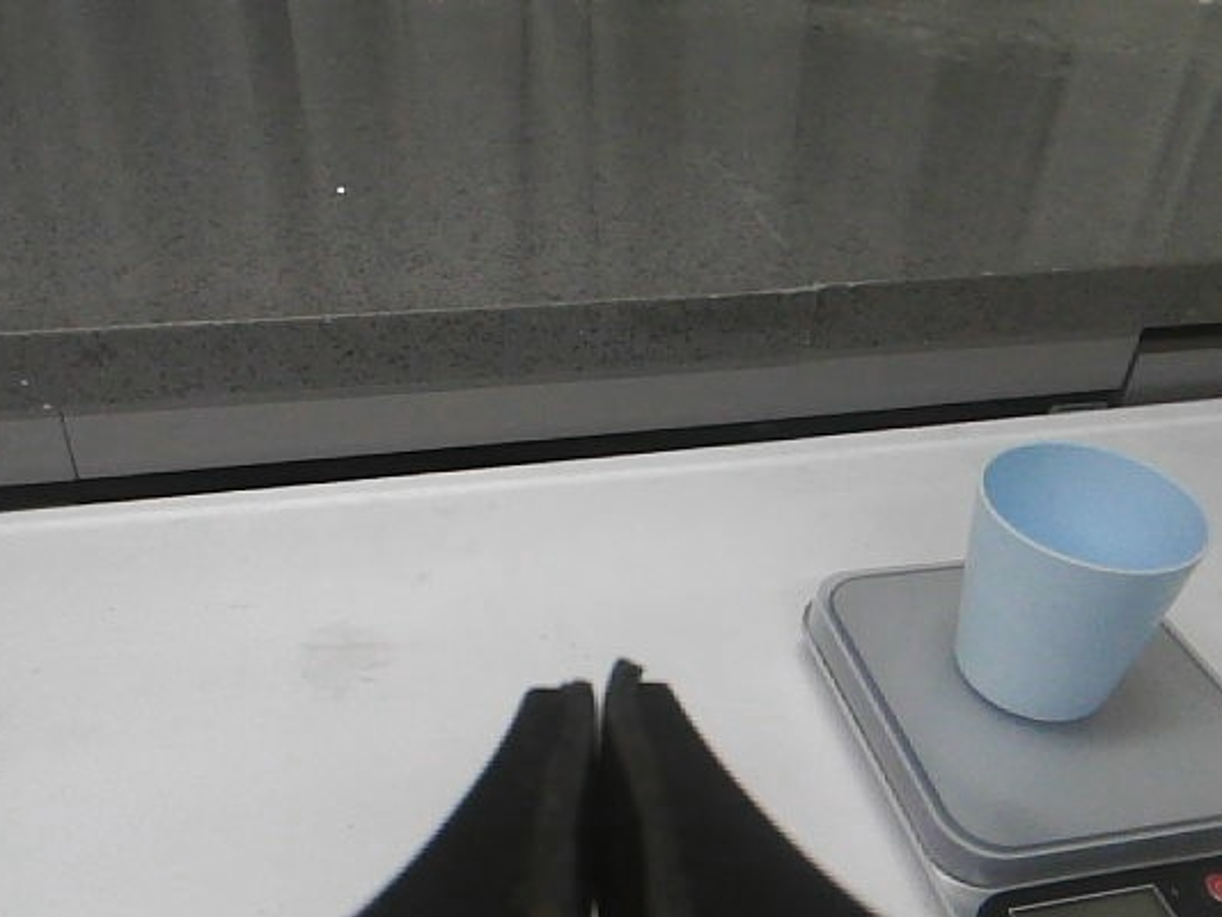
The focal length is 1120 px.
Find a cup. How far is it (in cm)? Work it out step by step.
Pixel: (1064, 594)
Opposite edges: (981, 692), (1128, 457)
Apparent span = √((1128 - 981)² + (692 - 457)²) = 277 px
Actual span ≈ 10.0 cm
Distance = focal length · actual span / apparent span = 1120 · 10.0 / 277 = 40.4 cm
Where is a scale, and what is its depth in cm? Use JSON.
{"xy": [1126, 865], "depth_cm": 38.8}
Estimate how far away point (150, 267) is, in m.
0.56
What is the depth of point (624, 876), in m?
0.10
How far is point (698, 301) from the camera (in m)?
0.56
